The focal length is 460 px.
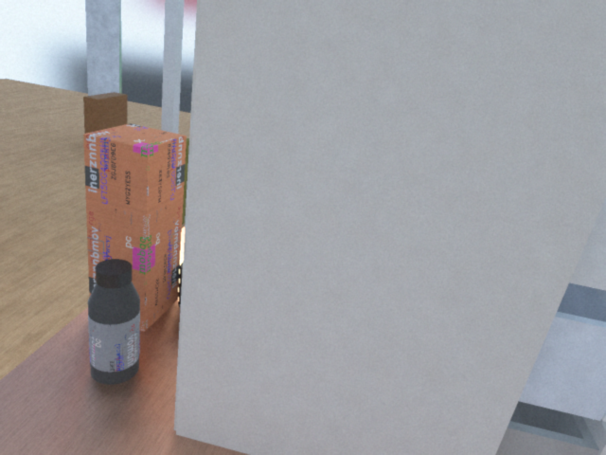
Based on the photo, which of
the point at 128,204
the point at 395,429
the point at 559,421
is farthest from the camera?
the point at 128,204

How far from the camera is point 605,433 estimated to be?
0.33 m

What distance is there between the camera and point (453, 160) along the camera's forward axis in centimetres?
26.4

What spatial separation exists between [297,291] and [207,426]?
15.3 cm

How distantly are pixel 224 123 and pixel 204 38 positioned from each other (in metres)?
0.05

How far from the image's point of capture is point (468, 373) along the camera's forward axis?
0.31 metres

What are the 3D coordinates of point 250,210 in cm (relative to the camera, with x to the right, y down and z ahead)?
(-3.4, -1.1, 29.8)

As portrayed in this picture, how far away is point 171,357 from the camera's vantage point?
0.47 m

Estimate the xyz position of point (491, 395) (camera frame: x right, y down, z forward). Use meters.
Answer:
(0.130, 0.116, 0.315)

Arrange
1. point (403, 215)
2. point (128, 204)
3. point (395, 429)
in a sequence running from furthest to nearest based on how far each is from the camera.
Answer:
point (128, 204) > point (395, 429) > point (403, 215)

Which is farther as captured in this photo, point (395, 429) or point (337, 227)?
point (395, 429)

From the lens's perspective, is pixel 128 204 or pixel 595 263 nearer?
pixel 595 263

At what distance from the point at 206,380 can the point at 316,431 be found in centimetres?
9.4

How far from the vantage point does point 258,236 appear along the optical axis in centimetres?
30.4

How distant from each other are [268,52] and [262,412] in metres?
0.26

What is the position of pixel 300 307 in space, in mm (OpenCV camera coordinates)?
(-2, 56, 318)

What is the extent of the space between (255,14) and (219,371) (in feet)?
0.82

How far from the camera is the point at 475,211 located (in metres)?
0.27

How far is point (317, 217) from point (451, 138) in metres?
0.09

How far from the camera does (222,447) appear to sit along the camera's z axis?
14.93 inches

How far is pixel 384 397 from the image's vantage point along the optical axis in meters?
0.33

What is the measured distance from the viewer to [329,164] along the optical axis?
0.911 ft
